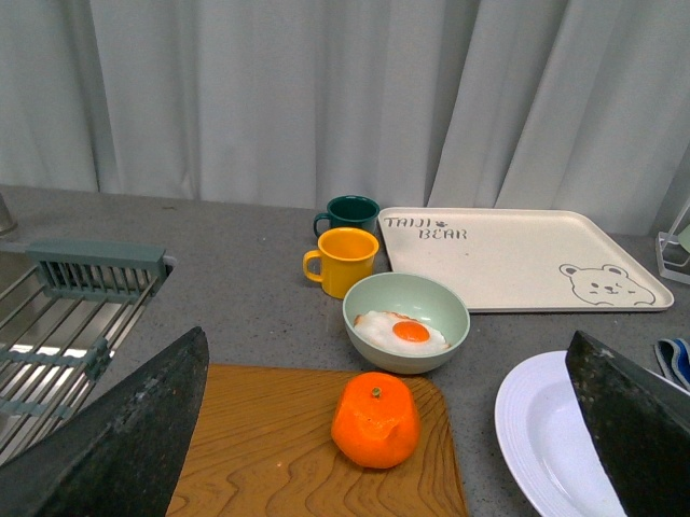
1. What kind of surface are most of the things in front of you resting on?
A dark grey speckled countertop.
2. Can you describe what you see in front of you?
A grey counter by a sink holds a wooden board with an orange fruit on it, a green bowl with a fried egg, a yellow mug and a green mug, a cream tray with a bear drawing, and a white plate, with a pale curtain behind.
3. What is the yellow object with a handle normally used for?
It is a mug, normally used for drinking hot or cold beverages.
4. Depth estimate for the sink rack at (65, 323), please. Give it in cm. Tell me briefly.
59.5 cm.
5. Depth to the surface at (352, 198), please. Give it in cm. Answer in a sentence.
It's roughly 65.0 cm from the lens.
